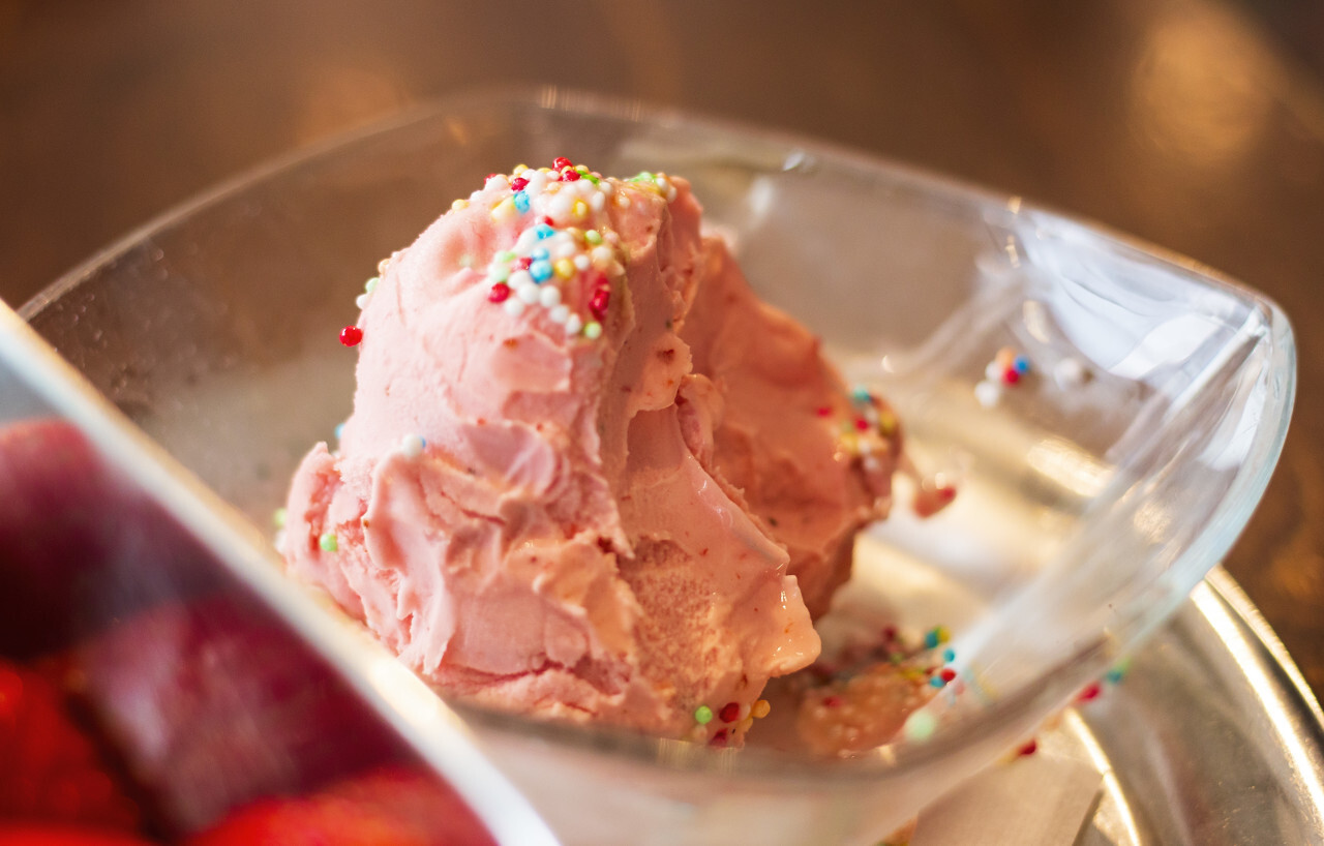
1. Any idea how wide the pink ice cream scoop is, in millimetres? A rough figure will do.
about 49 millimeters
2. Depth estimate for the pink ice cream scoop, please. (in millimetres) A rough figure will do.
about 121 millimeters
